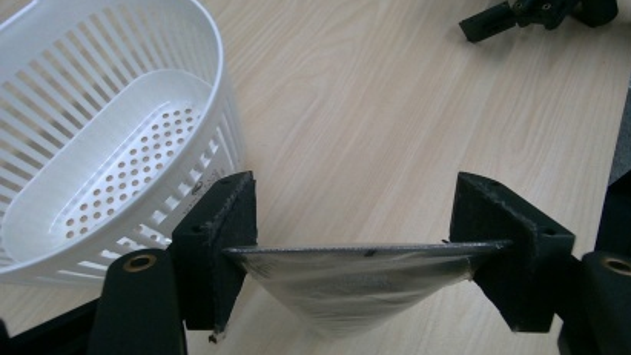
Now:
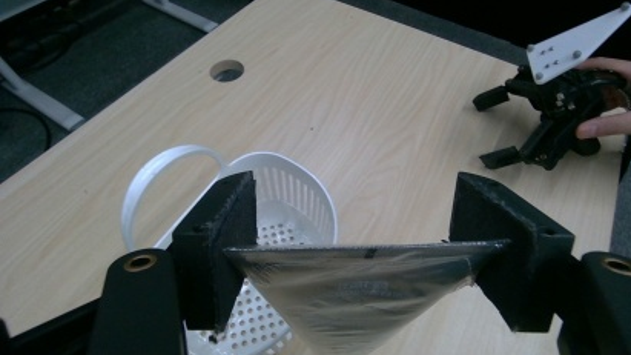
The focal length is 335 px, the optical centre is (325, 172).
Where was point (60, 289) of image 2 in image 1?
out of view
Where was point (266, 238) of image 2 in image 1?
[168, 127]
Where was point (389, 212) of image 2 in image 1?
[337, 94]
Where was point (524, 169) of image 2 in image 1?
[517, 43]
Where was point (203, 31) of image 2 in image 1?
out of view
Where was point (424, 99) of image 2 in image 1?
out of view
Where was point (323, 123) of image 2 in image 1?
out of view
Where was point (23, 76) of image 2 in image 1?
out of view
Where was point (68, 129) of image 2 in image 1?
out of view
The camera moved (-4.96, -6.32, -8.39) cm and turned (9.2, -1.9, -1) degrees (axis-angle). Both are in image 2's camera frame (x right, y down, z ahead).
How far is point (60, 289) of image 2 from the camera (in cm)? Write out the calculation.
Match in image 1: out of view, so can't triangulate
Depth by eye ≈ 31.1 cm
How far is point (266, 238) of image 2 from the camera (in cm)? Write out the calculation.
Match in image 1: (168, 127)
Lens distortion: small
Without the rotation = (168, 127) rotated by (-9.2, 1.9, 1) degrees = (183, 179)
Parallax in x = 183 − 266 = -83 px
Pixels from centre = 183 − 325 = -142 px
Depth = (focal length × move right − pixels from centre × move ahead) ÷ parallax = (335 × (-4.96) − (-142) × (-8.39)) ÷ (-83) = (-1661.6 − 1191.38) ÷ (-83) = -2852.98 ÷ (-83) = 34.4 cm
